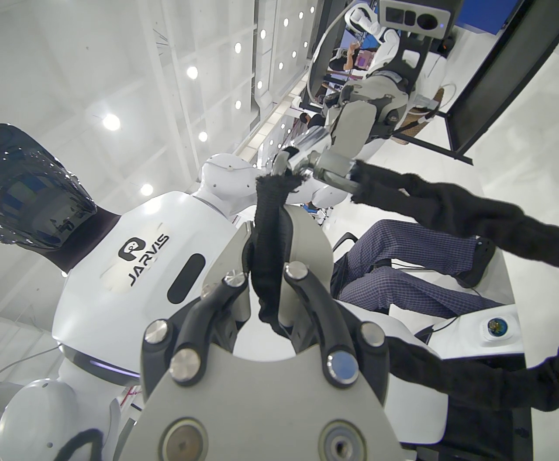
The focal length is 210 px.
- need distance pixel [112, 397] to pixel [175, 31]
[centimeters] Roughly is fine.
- 523 centimeters
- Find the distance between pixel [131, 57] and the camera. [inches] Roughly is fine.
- 124 inches
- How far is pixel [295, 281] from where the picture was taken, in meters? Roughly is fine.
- 0.08 meters
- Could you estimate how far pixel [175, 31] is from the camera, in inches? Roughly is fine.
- 141 inches
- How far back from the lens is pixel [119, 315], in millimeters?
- 232 millimeters
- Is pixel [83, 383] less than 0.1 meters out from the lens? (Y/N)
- N
